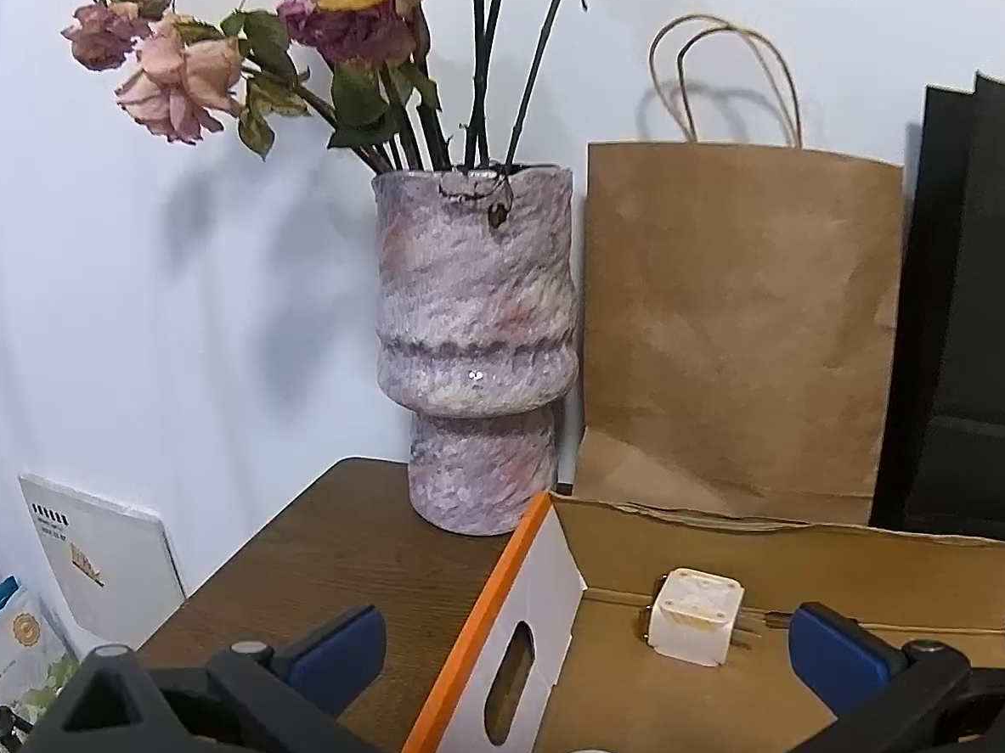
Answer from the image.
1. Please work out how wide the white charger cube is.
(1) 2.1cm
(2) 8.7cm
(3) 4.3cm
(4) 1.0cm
3
